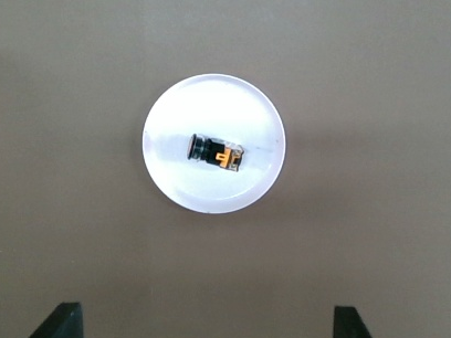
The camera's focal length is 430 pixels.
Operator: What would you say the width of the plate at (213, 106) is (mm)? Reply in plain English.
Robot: The plate at (213, 106) is approximately 186 millimeters in width.
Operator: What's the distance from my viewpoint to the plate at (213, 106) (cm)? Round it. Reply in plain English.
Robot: Measured from the camera, the plate at (213, 106) is 56 centimeters away.
